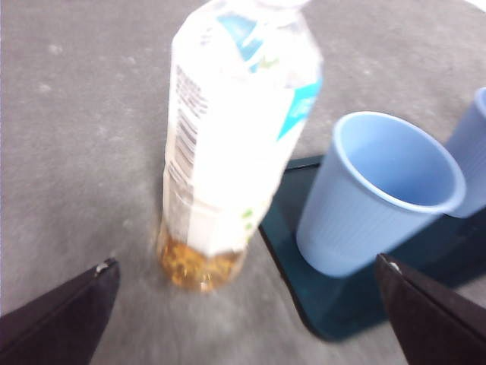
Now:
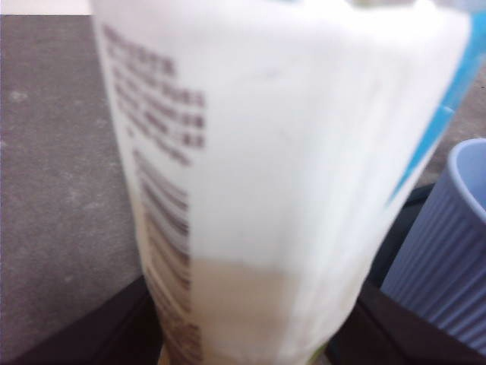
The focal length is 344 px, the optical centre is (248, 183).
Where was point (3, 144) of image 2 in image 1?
[47, 88]
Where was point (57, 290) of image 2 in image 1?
[93, 190]
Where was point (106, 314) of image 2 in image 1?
on the gripper
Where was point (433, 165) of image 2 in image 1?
hidden
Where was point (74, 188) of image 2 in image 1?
[102, 125]
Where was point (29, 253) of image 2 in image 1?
[73, 166]
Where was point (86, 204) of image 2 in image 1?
[111, 137]
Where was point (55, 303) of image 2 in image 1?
[92, 197]
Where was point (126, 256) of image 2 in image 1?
[139, 174]
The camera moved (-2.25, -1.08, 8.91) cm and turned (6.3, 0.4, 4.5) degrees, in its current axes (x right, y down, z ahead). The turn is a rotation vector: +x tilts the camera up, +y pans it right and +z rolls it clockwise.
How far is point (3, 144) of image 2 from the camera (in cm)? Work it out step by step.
In image 1: (47, 88)
Lens distortion: small
With the camera's turn undone = (47, 88) rotated by (-6.3, -0.4, -4.5) degrees = (43, 143)
Shift in x = 43 - 3 = 40 px
Pixels from centre = 43 - 248 = -205 px
Depth = (focal length · move right - pixels from centre · move ahead) / shift = (344 · (-2.25) - (-205) · 8.91) / 40 = (-774 - (-1826.55)) / 40 = 1052.55 / 40 = 26.3 cm
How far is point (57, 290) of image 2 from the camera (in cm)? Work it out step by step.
In image 1: (93, 190)
Lens distortion: small
With the camera's turn undone = (93, 190) rotated by (-6.3, -0.4, -4.5) degrees = (91, 241)
Shift in y = 241 - 290 = -49 px
Pixels from centre = 241 - 183 = 58 px
Depth = (focal length · move down - pixels from centre · move ahead) / shift = (344 · (-1.08) - 58 · 8.91) / (-49) = (-371.52 - 516.78) / (-49) = -888.3 / (-49) = 18.1 cm
